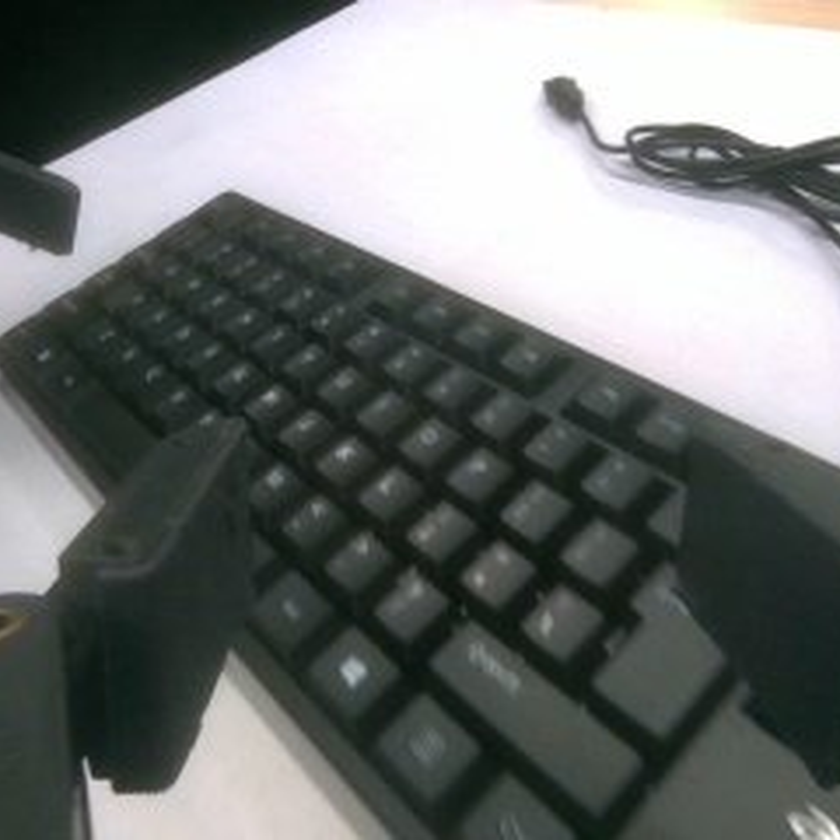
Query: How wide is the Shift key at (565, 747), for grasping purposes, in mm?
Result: Side to side, the width of the Shift key at (565, 747) is about 14 millimeters.
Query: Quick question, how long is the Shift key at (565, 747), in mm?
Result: A ruler laid along the Shift key at (565, 747) would read about 43 millimeters.
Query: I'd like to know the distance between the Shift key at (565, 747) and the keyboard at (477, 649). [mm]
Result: In the real scene, the Shift key at (565, 747) and the keyboard at (477, 649) are separated by 27 millimeters, point to point.
